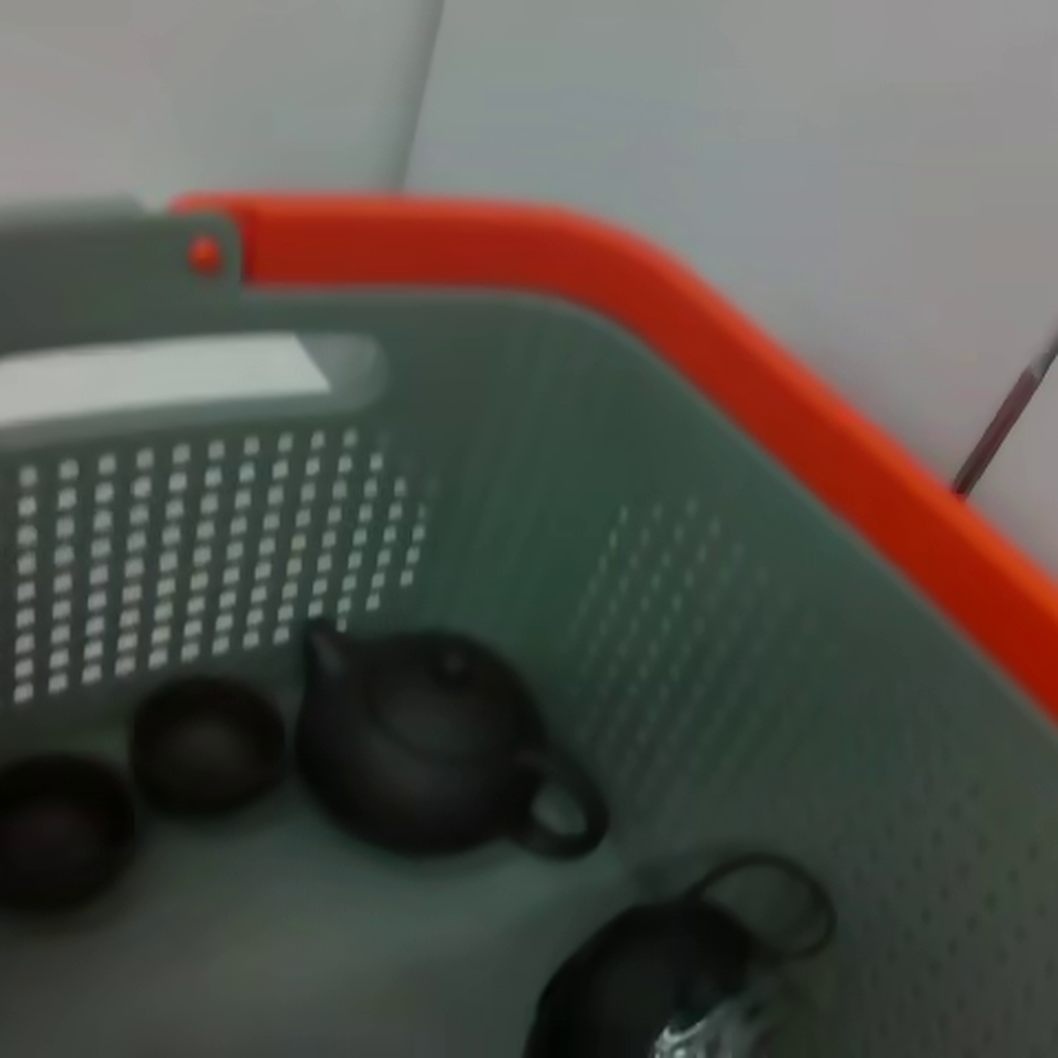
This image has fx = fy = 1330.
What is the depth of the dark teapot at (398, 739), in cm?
44.7
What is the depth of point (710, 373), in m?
0.392
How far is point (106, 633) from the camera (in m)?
0.407
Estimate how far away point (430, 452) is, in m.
0.431
